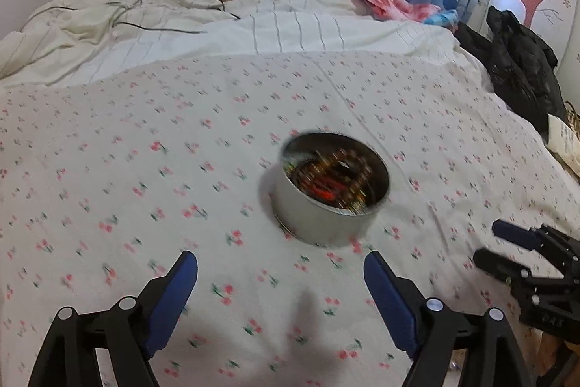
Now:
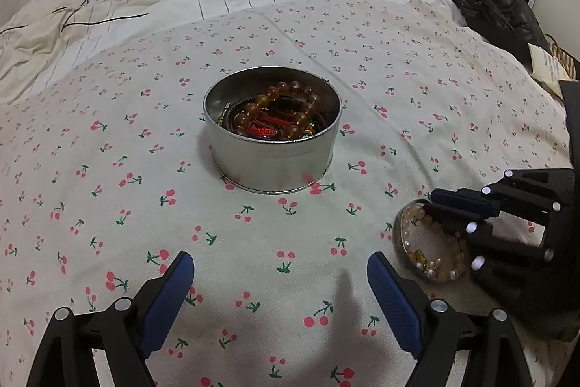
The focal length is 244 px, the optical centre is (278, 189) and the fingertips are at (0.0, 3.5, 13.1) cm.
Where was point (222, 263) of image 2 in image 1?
[283, 303]
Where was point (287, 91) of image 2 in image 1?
[345, 158]
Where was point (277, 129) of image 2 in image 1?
[335, 194]
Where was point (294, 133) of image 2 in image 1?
[349, 200]
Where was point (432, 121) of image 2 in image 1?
[454, 197]
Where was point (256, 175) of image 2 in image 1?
[314, 232]
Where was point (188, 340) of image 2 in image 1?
[240, 362]
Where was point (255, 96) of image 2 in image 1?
[318, 158]
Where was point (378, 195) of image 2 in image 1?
[406, 257]
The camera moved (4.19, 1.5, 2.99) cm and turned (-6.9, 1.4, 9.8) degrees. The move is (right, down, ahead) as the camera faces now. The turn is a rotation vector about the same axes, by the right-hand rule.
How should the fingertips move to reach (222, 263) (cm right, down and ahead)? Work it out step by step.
Match in image 1: (283, 303)
Lens distortion: small
With the camera's turn undone = (283, 303) rotated by (6.9, -1.4, -9.8) degrees = (293, 267)
Shift in x = 293 - 222 = 71 px
Pixels from centre = 293 - 278 = 15 px
Depth = (focal length · move right - pixels from centre · move ahead) / shift = (244 · 4.19 - 15 · 2.99) / 71 = (1022.36 - 44.85) / 71 = 977.51 / 71 = 13.8 cm
Right of the camera ≈ -3.3 cm
Down from the camera ≈ 4.3 cm
Offset = (right, down, depth) - fingertips = (-3.3, 4.3, 13.8) - (0.0, 3.5, 13.1) = (-3.3, 0.8, 0.7) cm
Between the fingers? maybe
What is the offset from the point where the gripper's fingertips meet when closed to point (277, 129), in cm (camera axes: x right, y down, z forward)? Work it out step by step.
Match in image 1: (335, 194)
Lens distortion: small
With the camera's turn undone = (335, 194) rotated by (6.9, -1.4, -9.8) degrees = (327, 155)
Shift in x = 327 - 277 = 50 px
Pixels from centre = 327 - 278 = 49 px
Depth = (focal length · move right - pixels from centre · move ahead) / shift = (244 · 4.19 - 49 · 2.99) / 50 = (1022.36 - 146.51) / 50 = 875.85 / 50 = 17.5 cm
Right of the camera = (x - centre x) · depth / focal length = (277 - 278) · 17.5 / 244 = -0.1 cm
Down from the camera = (y - centre y) · depth / focal length = (129 - 189) · 17.5 / 244 = -4.3 cm
Offset = (right, down, depth) - fingertips = (-0.1, -4.3, 17.5) - (0.0, 3.5, 13.1) = (-0.1, -7.8, 4.4) cm
Between the fingers? no
